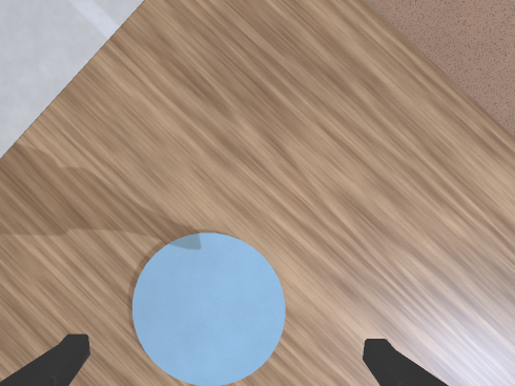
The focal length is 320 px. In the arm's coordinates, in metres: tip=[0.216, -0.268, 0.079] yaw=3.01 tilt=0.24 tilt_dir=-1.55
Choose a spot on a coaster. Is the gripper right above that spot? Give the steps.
Coaster: pixel (208, 309)
Going straight down, the gripper lands at: (230, 303)
Gap right in the picture ≈ -0.013 m
Gap up in the picture ≈ -0.005 m
Picture right, in the arm's axes = (cos(yaw), sin(yaw)) = (cos(3.01), sin(3.01)) = (-0.991, 0.131)
Picture up, in the arm's axes = (-sin(yaw), cos(yaw)) = (-0.131, -0.991)
Move = gap right · picture right + gap up · picture up = -0.013 · (-0.991, 0.131) + (-0.005) · (-0.131, -0.991) = (0.014, 0.003) m
Goal = tip + move = (0.216, -0.268) + (0.014, 0.003) = (0.230, -0.265) m
Distance to move = √(0.014² + 0.003²) = 0.014 m
Lined up (within 0.02 m)? 0.014 < 0.02, so yes
